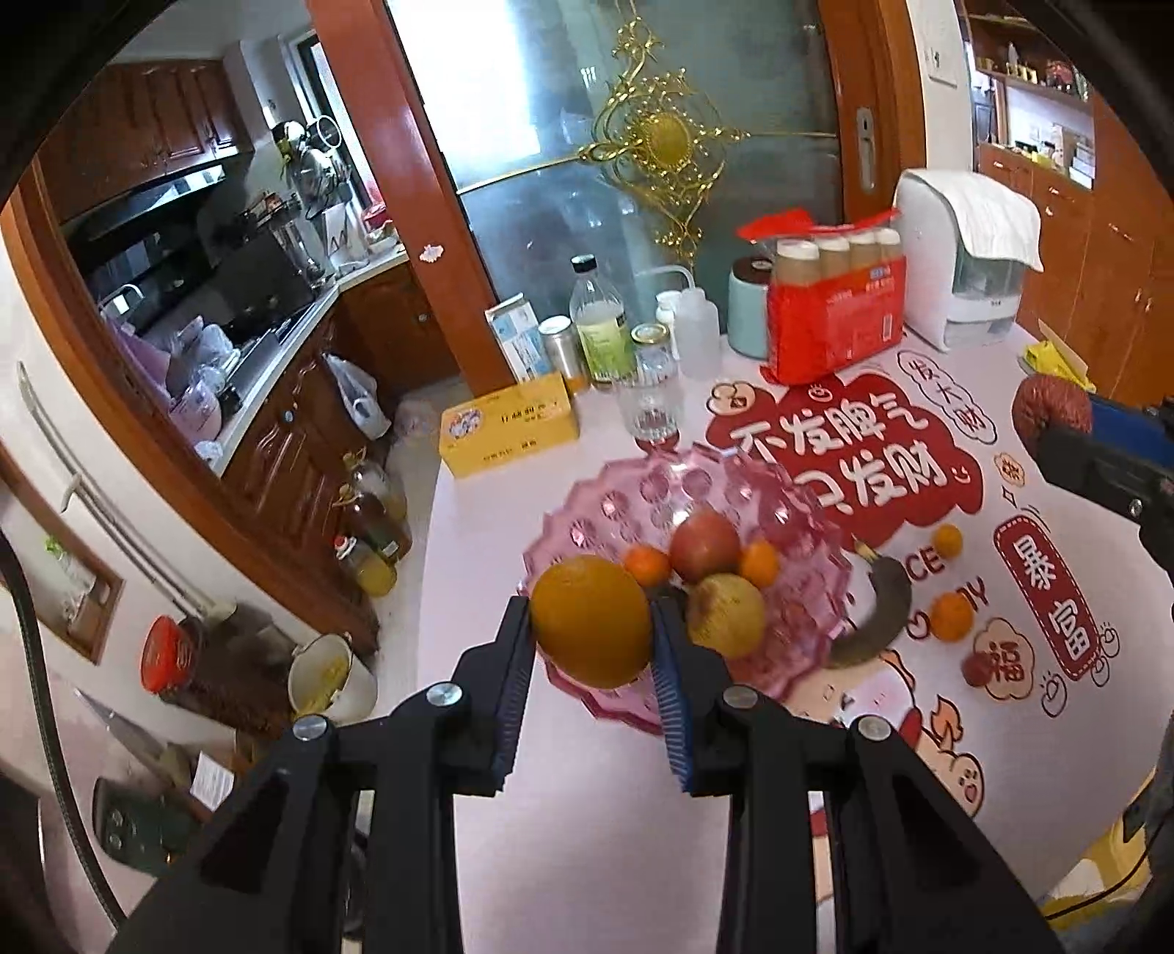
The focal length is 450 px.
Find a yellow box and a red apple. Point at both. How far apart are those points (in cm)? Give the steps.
Yellow box: at (507, 434), depth ≈ 56.7 cm
Red apple: at (706, 547), depth ≈ 37.3 cm
Difference across the image ≈ 23.6 cm
Depth difference = 56.7 - 37.3 = 19.4 cm
Straight-line distance = sqrt(difference across the image^2 + depth difference^2) = sqrt(23.6^2 + 19.4^2) = 30.6 cm
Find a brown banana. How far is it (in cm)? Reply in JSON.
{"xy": [872, 618], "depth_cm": 32.5}
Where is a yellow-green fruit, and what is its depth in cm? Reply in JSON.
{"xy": [727, 614], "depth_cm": 32.1}
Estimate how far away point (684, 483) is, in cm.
44.5
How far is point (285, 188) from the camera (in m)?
1.38
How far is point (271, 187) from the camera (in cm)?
133.0
